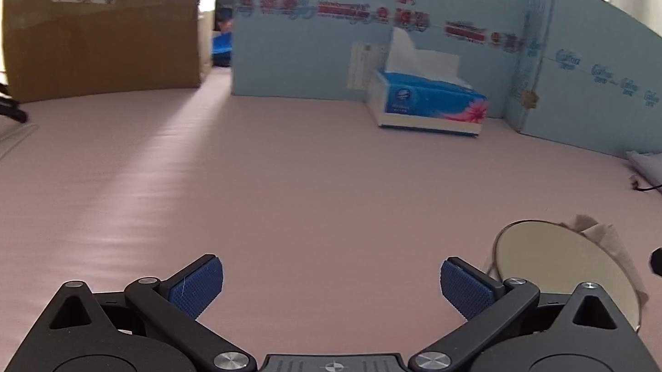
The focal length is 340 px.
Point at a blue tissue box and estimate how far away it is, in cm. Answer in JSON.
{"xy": [399, 98], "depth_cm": 42.5}
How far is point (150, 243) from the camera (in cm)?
22.0
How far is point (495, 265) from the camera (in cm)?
16.8
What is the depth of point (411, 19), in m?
0.470
